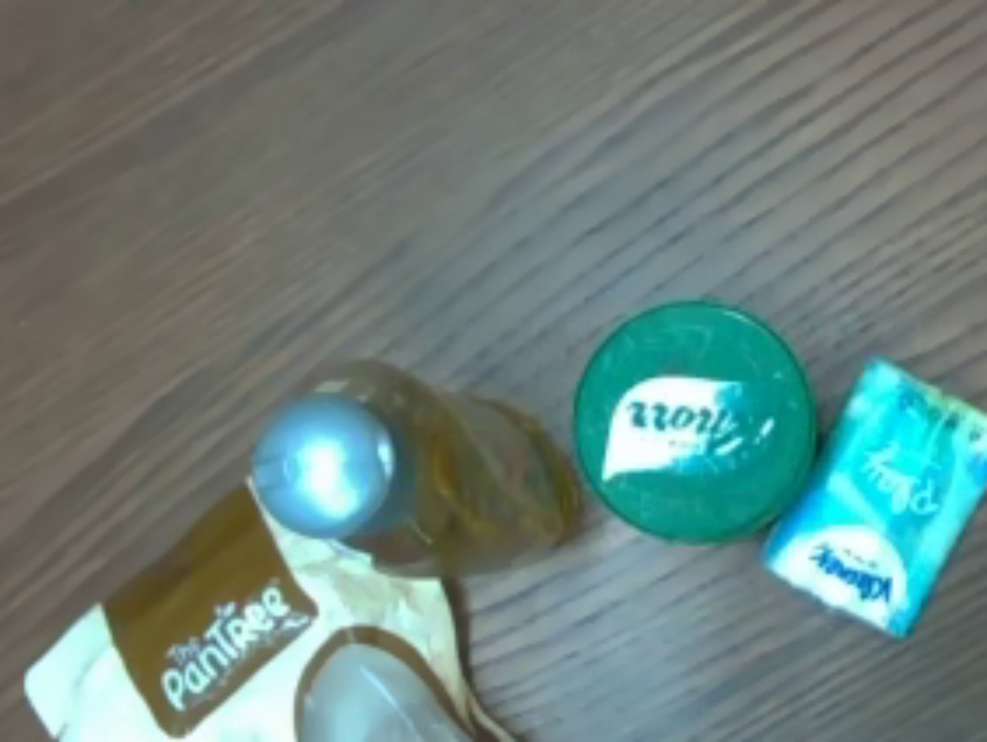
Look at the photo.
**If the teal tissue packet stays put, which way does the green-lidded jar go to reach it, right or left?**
right

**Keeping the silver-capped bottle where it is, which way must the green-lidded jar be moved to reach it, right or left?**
left

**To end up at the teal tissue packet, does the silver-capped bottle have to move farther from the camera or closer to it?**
farther

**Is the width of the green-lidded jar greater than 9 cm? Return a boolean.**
false

